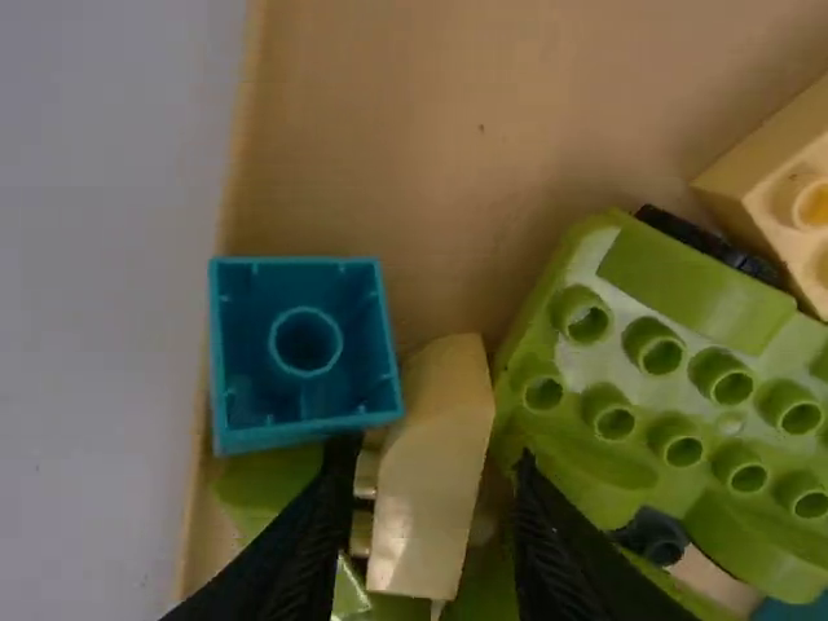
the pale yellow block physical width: 1.9 cm.
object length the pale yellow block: 5.6 cm.
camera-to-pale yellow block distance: 9.8 cm.
